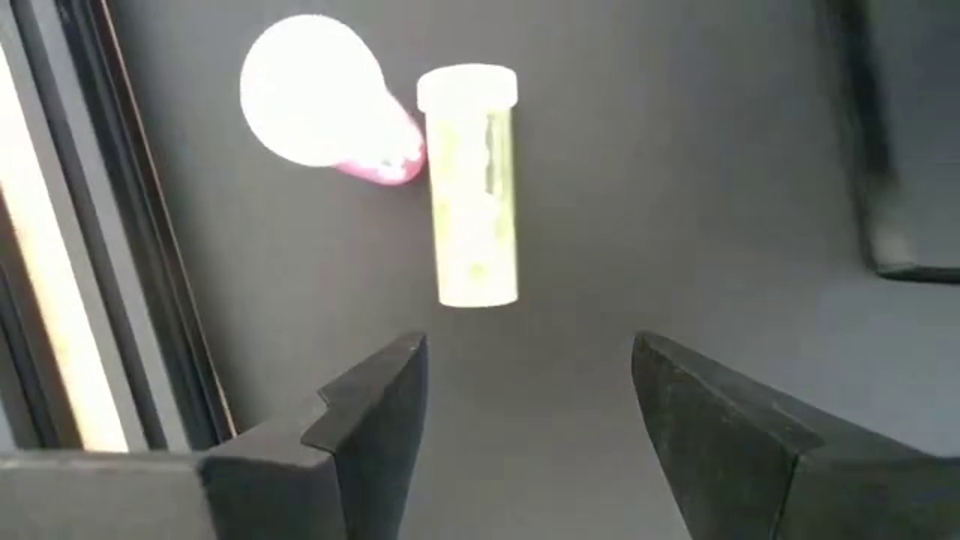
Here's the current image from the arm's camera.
Operator: Given a 4.1 centimetres finger opening, is the yellow-olive bottle at 473,186 too wide? Return a boolean.
Robot: False
Operator: The yellow-olive bottle at 473,186 is staying where it is; to get the upright pink bottle at 323,117 there, must it go farther from the camera or closer to it?
Robot: Farther
Operator: Which way, left or right, should the upright pink bottle at 323,117 be dragged across the image to reach the yellow-olive bottle at 473,186?
Robot: Right
